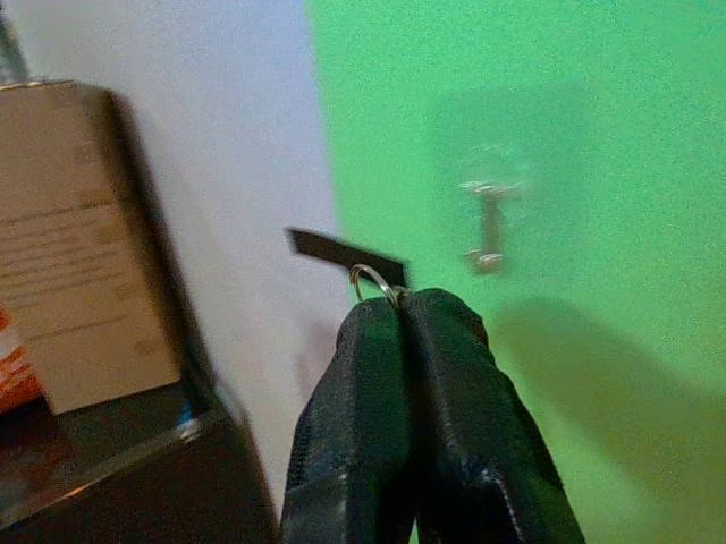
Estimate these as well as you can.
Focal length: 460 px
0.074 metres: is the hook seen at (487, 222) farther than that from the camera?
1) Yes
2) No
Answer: 1
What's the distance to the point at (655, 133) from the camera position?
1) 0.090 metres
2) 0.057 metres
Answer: 1
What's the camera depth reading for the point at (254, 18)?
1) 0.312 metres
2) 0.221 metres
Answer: 2
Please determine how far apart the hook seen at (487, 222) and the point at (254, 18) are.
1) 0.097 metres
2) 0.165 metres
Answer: 2
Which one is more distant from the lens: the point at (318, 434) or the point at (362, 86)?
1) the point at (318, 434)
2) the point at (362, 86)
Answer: 2
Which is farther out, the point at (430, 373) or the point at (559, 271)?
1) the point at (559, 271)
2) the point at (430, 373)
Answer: 1
